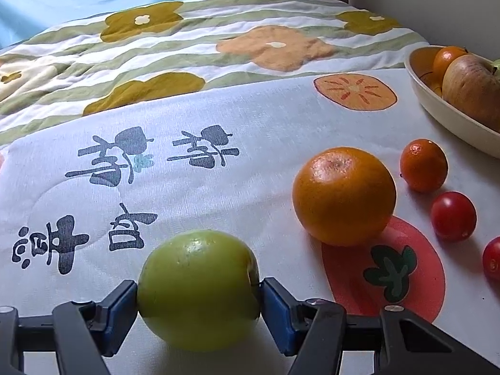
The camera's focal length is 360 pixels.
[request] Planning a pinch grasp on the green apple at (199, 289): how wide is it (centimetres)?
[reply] roughly 4.7 centimetres
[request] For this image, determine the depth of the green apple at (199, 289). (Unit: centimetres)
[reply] roughly 12.6 centimetres
